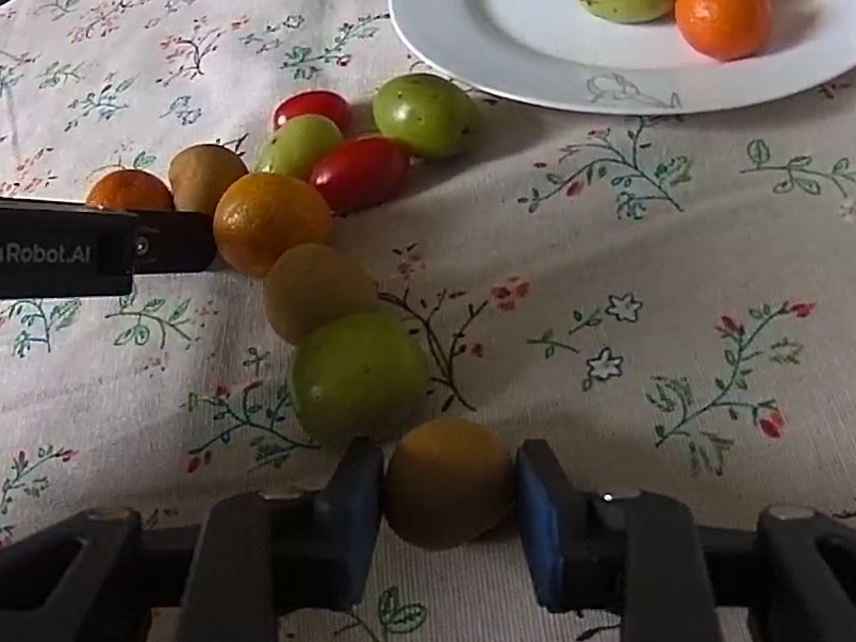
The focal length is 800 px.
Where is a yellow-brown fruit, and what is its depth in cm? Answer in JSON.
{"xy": [447, 483], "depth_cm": 13.1}
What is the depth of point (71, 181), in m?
0.301
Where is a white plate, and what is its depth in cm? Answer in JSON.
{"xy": [511, 4], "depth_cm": 29.5}
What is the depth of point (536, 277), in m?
0.208
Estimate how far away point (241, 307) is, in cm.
22.7
